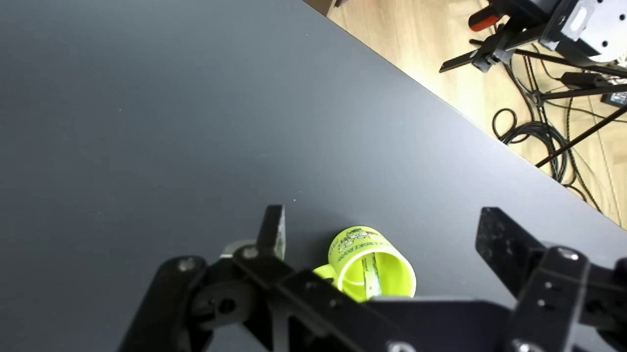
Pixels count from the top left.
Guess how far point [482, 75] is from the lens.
132.0 centimetres
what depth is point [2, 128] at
42.4 centimetres
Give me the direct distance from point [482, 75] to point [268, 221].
139.5 centimetres
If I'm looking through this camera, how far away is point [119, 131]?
43.6 centimetres
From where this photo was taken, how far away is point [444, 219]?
49.2 centimetres
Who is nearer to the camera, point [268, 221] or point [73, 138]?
point [268, 221]
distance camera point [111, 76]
42.6 centimetres
